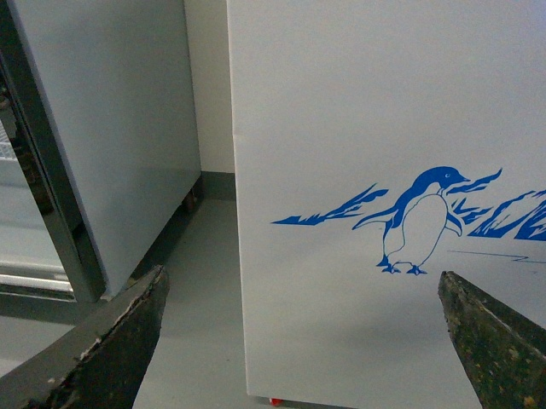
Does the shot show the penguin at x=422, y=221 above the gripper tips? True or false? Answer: True.
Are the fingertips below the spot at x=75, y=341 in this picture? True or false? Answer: False.
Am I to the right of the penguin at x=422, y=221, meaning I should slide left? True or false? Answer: false
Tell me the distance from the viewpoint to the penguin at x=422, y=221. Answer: Roughly 13 inches from the viewpoint.
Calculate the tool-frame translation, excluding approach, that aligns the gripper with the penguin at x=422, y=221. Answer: Shift 5 inches right and 4 inches down.
